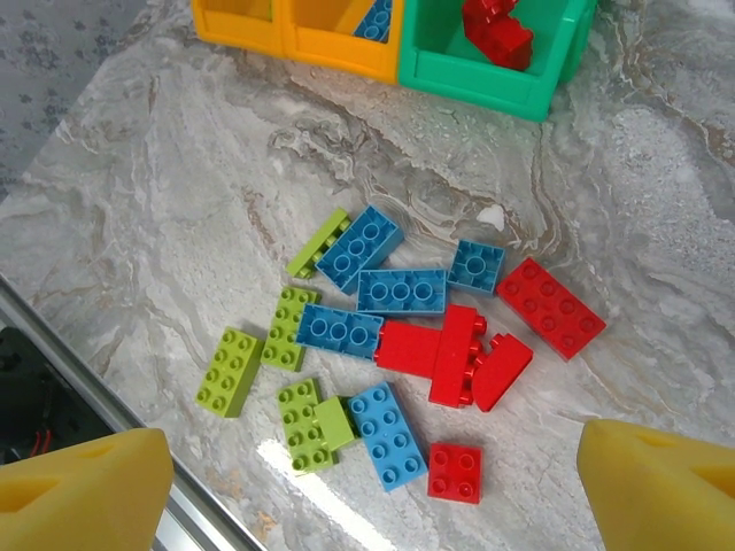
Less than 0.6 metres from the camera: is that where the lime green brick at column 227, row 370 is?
yes
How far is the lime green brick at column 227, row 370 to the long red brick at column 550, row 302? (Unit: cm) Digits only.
24.0
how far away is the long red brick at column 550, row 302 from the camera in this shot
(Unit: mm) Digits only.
285
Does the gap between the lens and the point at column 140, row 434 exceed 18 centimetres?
no
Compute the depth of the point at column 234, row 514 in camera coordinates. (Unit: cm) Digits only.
33.2
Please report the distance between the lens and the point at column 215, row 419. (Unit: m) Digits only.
0.360
